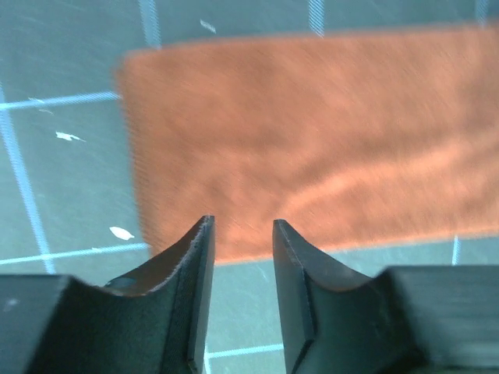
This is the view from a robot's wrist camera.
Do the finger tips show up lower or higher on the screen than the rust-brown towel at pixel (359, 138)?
lower

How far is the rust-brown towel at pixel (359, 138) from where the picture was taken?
0.202 metres

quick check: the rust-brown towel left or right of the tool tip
right

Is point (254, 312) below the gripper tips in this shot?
yes

